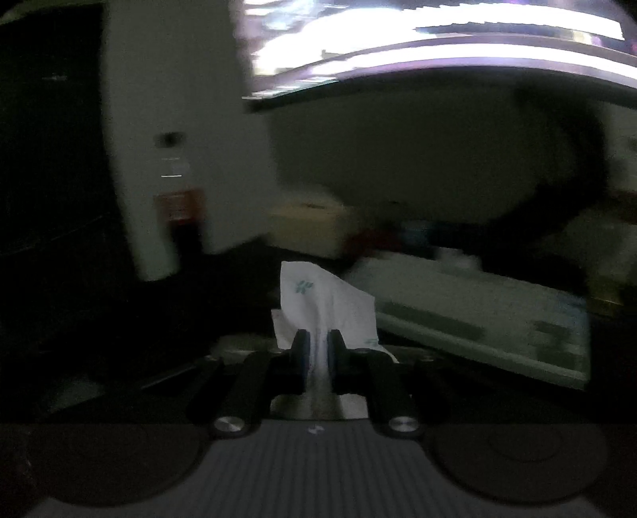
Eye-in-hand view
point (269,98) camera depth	34 cm.
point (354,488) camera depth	4 cm.
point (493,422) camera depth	5 cm.
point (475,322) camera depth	26 cm.
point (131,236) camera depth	108 cm.
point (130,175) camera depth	100 cm.
